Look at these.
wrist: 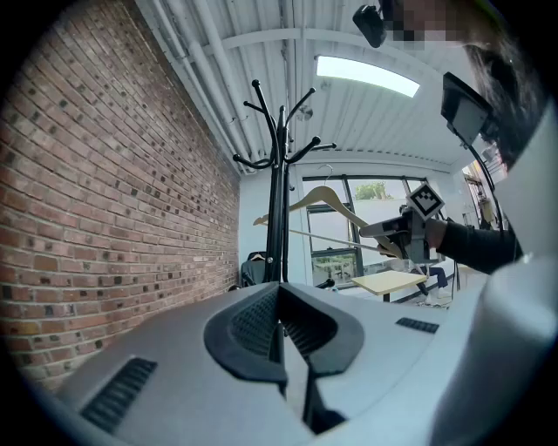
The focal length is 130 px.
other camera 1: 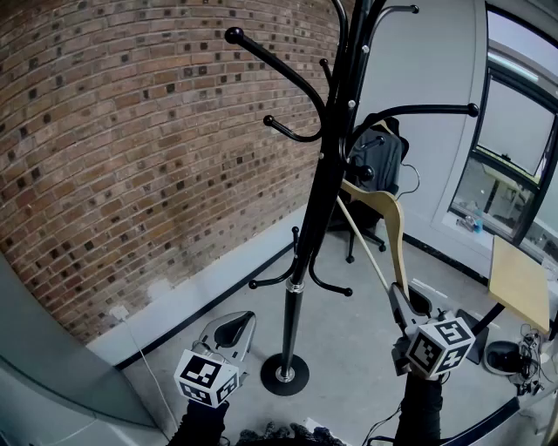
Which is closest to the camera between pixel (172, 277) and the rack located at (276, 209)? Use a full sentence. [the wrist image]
Of pixel (172, 277) and the rack located at (276, 209), the camera is closer to the rack located at (276, 209).

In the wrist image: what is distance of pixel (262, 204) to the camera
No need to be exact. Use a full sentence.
The distance from the camera to pixel (262, 204) is 2.2 m.

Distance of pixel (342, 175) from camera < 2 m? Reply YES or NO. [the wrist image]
NO.

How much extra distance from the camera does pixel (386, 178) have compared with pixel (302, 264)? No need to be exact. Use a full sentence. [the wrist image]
Depth-wise, pixel (386, 178) exceeds pixel (302, 264) by 0.5 m.

